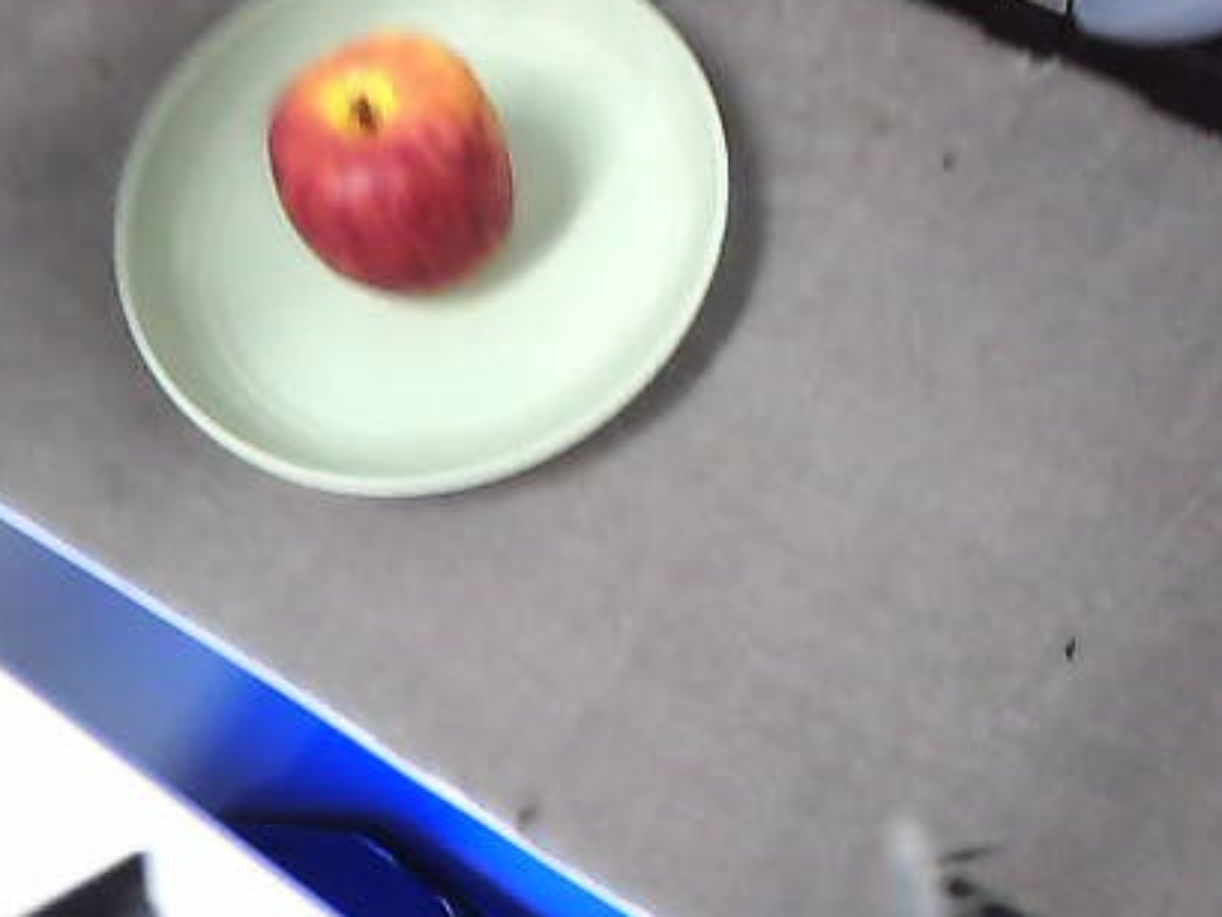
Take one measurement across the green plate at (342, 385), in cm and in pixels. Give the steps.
True size ≈ 19.8 cm
Opposite edges: (146, 353), (703, 74)
Apparent size = √((703 - 146)² + (353 - 74)²) = 623 px
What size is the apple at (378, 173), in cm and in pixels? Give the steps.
True size ≈ 6.7 cm
Opposite edges: (292, 217), (496, 115)
Apparent size = √((496 - 292)² + (217 - 115)²) = 228 px
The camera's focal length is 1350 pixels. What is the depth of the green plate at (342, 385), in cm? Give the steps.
Distance = focal length · true size / apparent size = 1350 · 19.8 / 623 = 42.9 cm
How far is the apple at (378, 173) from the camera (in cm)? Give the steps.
Distance = focal length · true size / apparent size = 1350 · 6.7 / 228 = 39.7 cm
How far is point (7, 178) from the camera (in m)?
0.482
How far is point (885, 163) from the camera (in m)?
0.439
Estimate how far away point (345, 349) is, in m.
0.440
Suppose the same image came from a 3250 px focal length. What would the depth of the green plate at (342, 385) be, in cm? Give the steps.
Distance = focal length · true size / apparent size = 3250 · 19.8 / 623 = 103.3 cm
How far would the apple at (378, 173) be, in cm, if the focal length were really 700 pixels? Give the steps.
Distance = focal length · true size / apparent size = 700 · 6.7 / 228 = 20.6 cm
